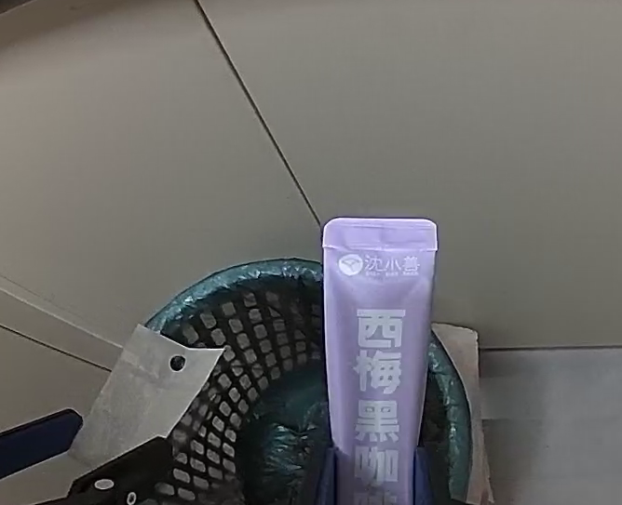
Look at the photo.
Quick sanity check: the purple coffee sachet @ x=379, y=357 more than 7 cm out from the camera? yes
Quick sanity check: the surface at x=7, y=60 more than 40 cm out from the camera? no
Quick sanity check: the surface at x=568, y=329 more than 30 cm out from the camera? yes
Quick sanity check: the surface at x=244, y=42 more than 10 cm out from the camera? yes
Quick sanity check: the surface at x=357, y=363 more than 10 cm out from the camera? yes
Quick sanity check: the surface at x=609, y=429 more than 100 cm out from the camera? no
